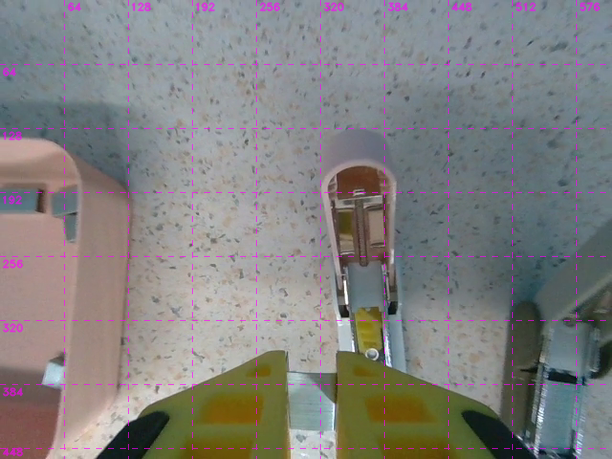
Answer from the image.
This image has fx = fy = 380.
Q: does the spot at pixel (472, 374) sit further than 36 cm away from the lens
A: No.
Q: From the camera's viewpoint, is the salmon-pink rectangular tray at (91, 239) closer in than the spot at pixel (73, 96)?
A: Yes.
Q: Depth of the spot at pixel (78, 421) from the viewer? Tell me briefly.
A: It's roughly 15 cm from the lens.
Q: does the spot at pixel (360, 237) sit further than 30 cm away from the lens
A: No.
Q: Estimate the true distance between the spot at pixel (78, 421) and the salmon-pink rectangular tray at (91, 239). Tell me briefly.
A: Approximately 7 cm.
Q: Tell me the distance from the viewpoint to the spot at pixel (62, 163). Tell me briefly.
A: Maybe 17 cm.
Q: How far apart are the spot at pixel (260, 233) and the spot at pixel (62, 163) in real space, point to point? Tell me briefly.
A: About 10 cm apart.
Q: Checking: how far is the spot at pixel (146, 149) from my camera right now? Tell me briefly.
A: I'd estimate 19 cm.
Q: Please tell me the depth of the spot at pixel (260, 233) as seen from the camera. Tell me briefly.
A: 18 cm or so.
